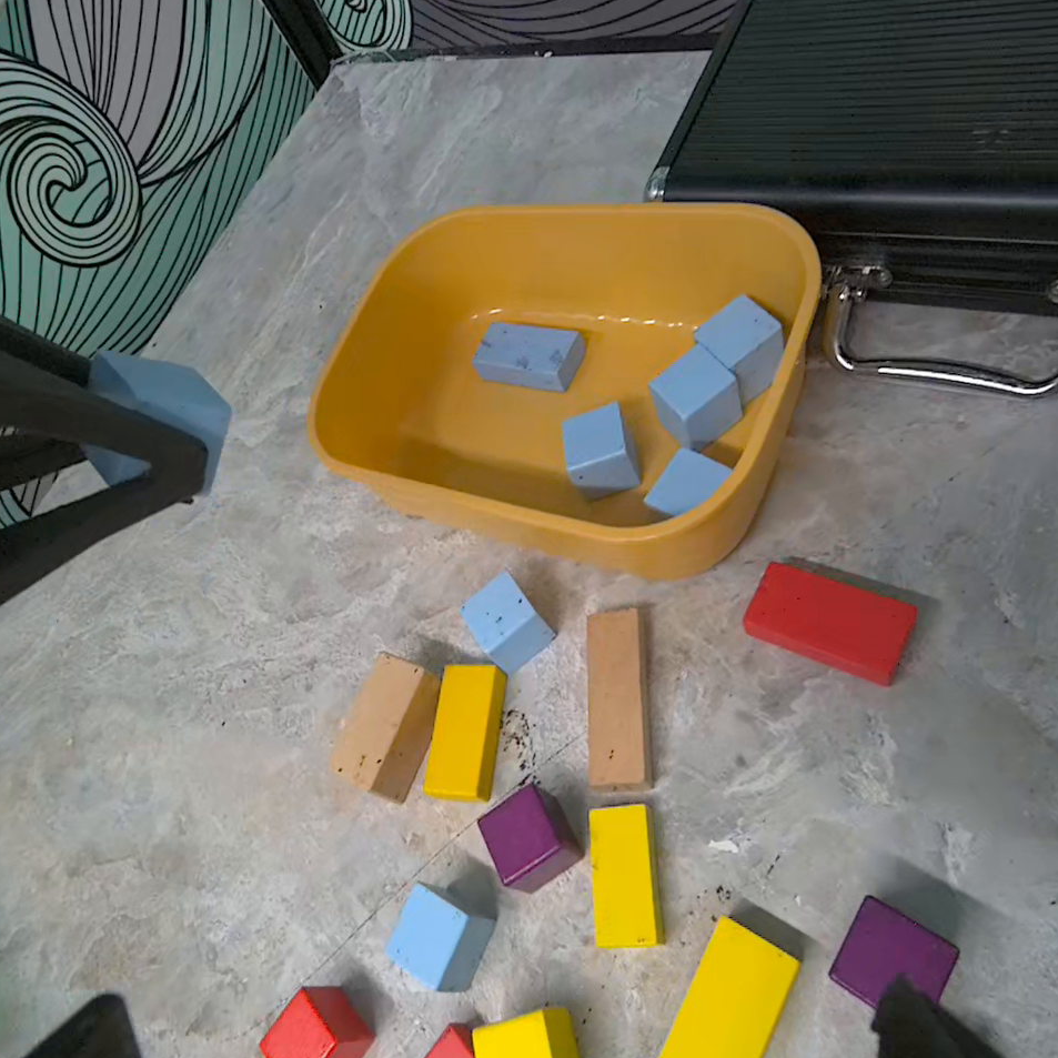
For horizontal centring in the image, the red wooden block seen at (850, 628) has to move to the left.
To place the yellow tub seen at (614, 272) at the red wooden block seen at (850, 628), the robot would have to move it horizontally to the right in the image.
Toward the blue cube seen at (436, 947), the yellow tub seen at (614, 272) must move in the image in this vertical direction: down.
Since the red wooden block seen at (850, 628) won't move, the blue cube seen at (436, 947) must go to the right in the image to meet it.
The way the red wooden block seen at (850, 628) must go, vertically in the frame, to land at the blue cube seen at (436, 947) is down.
